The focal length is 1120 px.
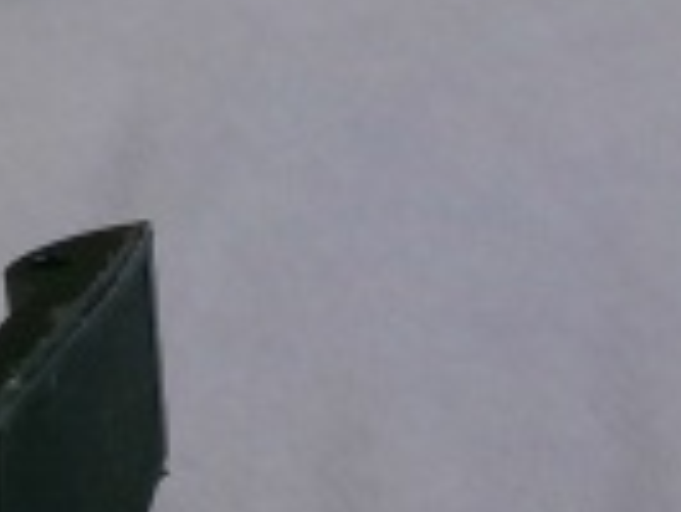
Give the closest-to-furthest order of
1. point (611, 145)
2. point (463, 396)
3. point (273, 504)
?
point (273, 504) → point (463, 396) → point (611, 145)

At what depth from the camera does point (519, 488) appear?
0.194 metres

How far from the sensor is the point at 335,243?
0.763 ft

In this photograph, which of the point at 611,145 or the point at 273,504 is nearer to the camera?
the point at 273,504

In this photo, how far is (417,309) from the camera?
223mm

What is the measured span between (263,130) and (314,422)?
3.33 inches

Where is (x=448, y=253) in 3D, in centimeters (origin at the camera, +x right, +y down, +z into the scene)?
(2.4, -0.1, 23.8)

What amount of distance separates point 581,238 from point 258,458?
10.0 cm

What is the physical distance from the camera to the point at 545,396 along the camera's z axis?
213 mm

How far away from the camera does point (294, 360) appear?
0.206m

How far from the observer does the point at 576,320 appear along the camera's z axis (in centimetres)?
23.0

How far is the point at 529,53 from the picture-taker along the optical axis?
0.310 m

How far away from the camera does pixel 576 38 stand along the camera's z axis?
1.058 feet

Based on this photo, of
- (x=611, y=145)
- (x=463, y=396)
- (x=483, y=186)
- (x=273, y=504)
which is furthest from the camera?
(x=611, y=145)

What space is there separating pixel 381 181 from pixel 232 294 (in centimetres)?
5.3

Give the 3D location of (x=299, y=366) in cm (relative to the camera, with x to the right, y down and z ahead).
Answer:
(-0.7, 2.0, 20.6)

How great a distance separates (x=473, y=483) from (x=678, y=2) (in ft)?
0.725

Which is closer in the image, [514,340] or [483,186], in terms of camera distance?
[514,340]

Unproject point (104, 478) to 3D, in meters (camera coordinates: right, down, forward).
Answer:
(-0.018, 0.017, 0.085)

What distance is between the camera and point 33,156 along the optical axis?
9.20 inches

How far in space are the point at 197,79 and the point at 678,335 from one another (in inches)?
4.93

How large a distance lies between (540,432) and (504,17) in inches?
6.09

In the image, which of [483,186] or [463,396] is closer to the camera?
[463,396]
